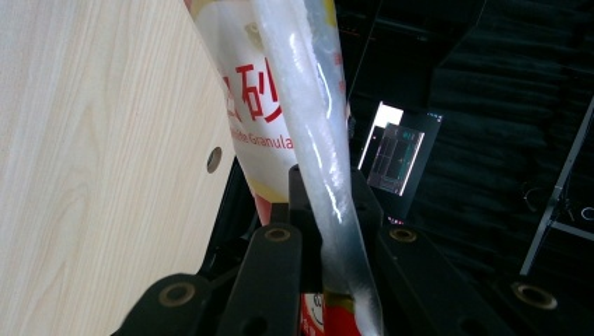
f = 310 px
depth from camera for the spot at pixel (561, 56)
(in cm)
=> 161.6 cm
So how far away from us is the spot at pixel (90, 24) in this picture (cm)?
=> 24.5 cm
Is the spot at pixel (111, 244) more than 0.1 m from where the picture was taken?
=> yes
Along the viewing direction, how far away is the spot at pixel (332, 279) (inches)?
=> 3.1 in
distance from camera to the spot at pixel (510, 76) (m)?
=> 1.672 m
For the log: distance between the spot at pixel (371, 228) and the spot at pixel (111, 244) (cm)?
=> 36.8 cm
